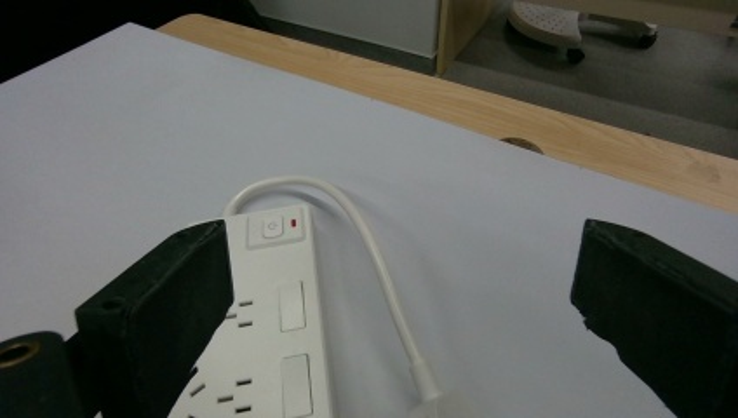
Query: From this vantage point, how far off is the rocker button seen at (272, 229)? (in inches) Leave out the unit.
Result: 9.8
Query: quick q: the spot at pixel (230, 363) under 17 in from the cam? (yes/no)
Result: yes
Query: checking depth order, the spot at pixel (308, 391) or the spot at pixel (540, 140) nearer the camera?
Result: spot at pixel (308, 391)
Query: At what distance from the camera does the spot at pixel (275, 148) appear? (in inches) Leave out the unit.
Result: 13.5
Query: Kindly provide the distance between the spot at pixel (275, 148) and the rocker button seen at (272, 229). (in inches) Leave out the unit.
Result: 4.6
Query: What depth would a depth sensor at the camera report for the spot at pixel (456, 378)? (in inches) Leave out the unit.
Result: 8.2
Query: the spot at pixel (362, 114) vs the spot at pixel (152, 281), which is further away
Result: spot at pixel (362, 114)
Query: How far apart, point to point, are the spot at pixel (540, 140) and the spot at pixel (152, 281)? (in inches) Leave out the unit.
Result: 14.5
